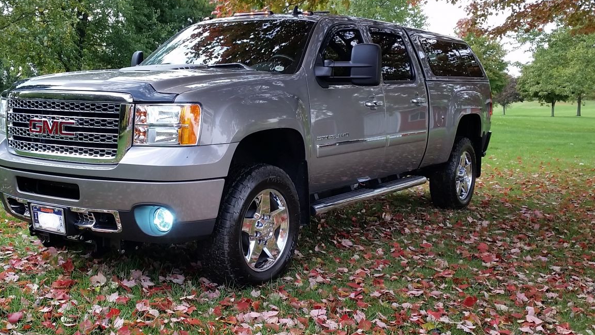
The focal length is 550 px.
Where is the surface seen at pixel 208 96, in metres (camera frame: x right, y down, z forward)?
(-0.56, -0.45, 3.47)

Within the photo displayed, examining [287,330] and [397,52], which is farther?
[397,52]

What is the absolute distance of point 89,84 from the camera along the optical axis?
351 centimetres

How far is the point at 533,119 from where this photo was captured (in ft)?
144

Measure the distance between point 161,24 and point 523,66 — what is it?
24844 mm

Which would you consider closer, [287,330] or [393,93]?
[287,330]

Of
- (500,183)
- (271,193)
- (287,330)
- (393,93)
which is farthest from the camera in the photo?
(500,183)

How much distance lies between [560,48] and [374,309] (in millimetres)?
30240

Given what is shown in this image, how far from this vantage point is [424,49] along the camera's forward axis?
21.1ft

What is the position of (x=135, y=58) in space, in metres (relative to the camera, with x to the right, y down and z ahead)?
(-1.67, -1.12, 5.63)

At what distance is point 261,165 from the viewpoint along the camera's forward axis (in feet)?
13.0

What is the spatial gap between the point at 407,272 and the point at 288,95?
1.84 meters

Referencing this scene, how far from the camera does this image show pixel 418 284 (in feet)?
14.6

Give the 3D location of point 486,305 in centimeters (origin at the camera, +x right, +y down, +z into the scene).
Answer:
(136, 100, 410)

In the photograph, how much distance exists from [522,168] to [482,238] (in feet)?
25.3

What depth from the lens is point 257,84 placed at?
3904mm

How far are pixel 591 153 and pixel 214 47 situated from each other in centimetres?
1570

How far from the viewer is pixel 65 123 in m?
3.54

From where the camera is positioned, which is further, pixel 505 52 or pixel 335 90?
pixel 505 52

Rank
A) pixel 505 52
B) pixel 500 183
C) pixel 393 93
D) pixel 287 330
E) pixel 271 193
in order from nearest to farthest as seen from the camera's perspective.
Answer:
1. pixel 287 330
2. pixel 271 193
3. pixel 393 93
4. pixel 500 183
5. pixel 505 52

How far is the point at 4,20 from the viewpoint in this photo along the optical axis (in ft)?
66.6

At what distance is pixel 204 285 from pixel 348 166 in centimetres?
177

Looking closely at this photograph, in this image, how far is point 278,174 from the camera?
4.02 m
